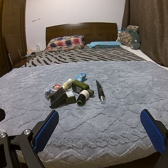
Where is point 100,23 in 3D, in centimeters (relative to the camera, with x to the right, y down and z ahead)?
(28.2, -119.1, 171.4)

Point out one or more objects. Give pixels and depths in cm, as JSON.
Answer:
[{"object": "pen", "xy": [100, 92], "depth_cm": 39.3}, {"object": "black box", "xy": [58, 98], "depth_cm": 35.5}]

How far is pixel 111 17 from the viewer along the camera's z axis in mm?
1683

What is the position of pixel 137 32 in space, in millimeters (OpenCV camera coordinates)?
(891, -882, 1379)

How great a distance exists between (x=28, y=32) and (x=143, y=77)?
234.8 centimetres

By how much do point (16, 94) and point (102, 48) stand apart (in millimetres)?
1416

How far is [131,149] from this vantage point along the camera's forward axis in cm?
22.2

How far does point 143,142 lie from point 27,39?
2.512 metres

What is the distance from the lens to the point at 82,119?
30.2 cm

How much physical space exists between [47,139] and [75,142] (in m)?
0.193

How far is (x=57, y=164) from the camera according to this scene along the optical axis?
0.239 m

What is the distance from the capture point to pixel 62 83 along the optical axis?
1.782 ft

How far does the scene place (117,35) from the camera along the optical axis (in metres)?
1.793

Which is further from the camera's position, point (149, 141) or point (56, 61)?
point (56, 61)

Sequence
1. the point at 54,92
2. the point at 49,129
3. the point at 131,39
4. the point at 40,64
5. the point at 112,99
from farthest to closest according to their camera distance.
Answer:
1. the point at 131,39
2. the point at 40,64
3. the point at 54,92
4. the point at 112,99
5. the point at 49,129

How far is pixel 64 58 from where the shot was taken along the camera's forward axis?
1.121 meters

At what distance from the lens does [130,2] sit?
4.464ft

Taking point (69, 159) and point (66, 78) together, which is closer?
point (69, 159)
